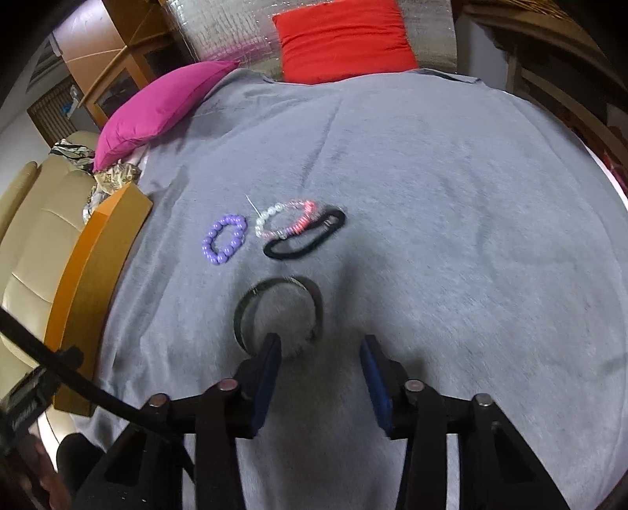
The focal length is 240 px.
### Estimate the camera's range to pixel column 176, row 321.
~19.2 centimeters

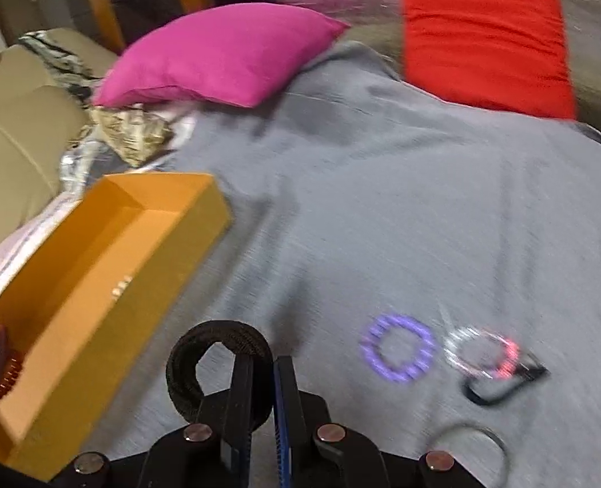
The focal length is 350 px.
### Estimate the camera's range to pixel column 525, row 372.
~20.5 centimeters

